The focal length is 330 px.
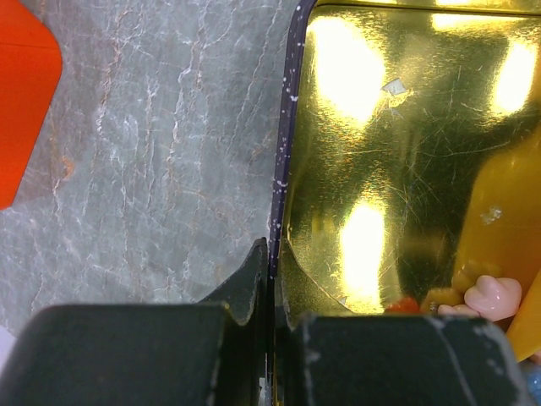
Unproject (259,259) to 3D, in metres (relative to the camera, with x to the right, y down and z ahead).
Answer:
(-0.006, 0.019, 0.114)

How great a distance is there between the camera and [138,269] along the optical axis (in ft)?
0.91

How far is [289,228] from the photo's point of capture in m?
0.20

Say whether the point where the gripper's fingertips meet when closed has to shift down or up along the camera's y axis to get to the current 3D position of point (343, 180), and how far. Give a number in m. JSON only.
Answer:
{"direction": "up", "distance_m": 0.032}

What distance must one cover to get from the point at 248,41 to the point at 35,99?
0.17 m

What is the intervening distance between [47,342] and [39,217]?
326 mm

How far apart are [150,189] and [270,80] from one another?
120mm

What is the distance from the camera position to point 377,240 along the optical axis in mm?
191

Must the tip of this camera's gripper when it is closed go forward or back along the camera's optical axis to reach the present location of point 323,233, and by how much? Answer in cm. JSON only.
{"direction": "forward", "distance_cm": 4.6}

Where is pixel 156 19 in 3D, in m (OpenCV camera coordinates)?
(-0.071, -0.111, 0.198)

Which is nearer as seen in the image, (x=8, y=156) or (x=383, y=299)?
(x=383, y=299)

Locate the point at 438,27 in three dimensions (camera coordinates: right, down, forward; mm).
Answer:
(75, -82, 151)

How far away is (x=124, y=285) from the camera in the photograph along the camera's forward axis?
0.947 ft

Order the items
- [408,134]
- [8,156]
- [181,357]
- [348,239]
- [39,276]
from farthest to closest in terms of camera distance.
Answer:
[39,276] > [8,156] > [348,239] > [408,134] > [181,357]

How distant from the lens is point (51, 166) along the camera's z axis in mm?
269

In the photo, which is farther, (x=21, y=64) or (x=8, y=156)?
(x=8, y=156)

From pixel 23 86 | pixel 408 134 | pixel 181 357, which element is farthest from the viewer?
pixel 23 86

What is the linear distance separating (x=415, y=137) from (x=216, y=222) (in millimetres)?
138

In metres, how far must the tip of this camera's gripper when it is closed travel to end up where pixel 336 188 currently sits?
0.06

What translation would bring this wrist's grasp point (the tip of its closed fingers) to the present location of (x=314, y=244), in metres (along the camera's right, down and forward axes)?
(0.025, 0.005, 0.049)

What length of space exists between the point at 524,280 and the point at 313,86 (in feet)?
0.52

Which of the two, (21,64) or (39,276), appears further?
(39,276)

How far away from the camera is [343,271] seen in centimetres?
20.1

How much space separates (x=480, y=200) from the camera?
0.568ft

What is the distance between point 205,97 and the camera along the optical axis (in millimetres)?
204

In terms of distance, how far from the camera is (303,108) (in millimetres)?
176

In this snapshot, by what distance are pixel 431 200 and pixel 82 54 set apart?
0.795ft
